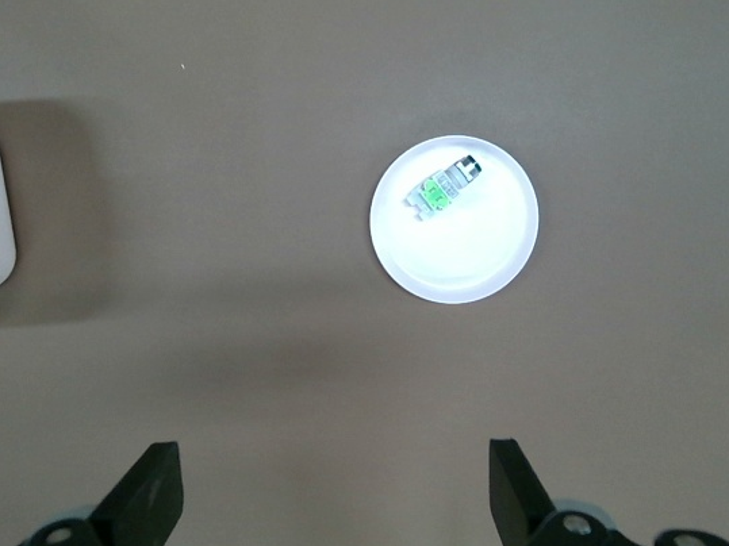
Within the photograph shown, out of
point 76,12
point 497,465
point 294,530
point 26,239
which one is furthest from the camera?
point 294,530

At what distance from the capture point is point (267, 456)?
0.644 m

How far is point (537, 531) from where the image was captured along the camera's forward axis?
109mm

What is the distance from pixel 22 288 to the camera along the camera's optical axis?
622 millimetres

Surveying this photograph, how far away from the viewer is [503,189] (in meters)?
0.579

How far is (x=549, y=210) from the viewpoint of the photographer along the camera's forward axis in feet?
1.917

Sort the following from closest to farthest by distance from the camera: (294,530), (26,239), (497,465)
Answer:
(497,465)
(26,239)
(294,530)

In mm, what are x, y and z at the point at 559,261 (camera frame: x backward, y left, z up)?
(-593, -222, 13)

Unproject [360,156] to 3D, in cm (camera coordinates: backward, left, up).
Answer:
(-58.3, 0.4, 13.1)

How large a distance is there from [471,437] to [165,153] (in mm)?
487

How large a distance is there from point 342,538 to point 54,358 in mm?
416

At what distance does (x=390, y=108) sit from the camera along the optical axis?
0.574 metres

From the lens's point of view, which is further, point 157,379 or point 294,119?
point 157,379

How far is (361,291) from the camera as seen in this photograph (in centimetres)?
60.7

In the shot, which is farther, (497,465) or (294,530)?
(294,530)

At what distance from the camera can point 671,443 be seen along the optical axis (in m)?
0.622

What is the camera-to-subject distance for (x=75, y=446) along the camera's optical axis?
0.651 metres

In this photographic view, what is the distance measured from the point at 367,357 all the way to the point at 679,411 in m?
0.376

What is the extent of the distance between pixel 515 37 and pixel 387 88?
0.489 feet

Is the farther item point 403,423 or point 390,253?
point 403,423

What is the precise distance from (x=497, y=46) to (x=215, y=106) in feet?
1.038

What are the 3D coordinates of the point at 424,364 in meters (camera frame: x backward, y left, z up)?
(-0.618, -0.070, -0.107)

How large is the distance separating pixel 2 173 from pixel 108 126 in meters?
0.133
